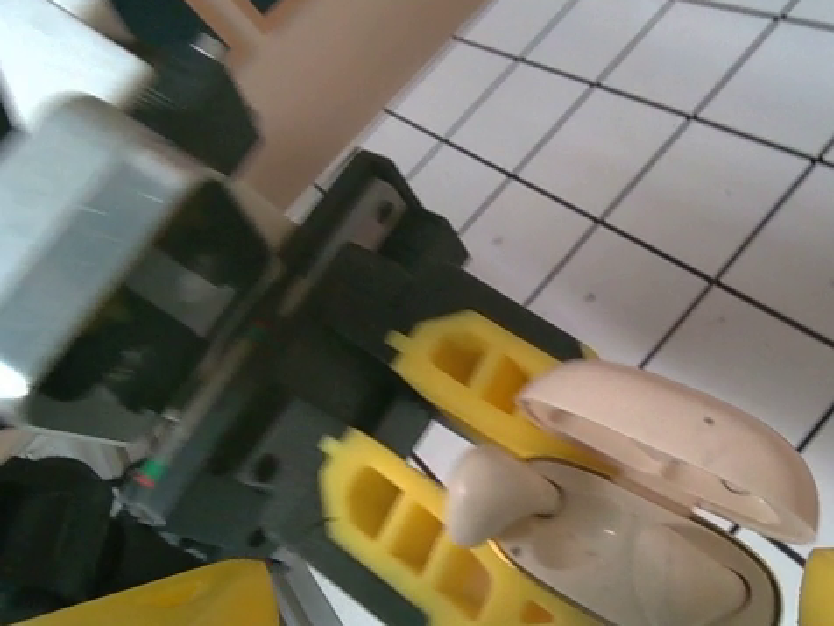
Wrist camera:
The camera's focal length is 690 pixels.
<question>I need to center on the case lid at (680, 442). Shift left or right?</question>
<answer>For the case lid at (680, 442), it's right.</answer>
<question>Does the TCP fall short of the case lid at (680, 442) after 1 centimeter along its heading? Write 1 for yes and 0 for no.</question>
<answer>1</answer>
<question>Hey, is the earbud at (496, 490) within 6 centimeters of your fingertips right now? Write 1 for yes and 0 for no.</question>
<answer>1</answer>
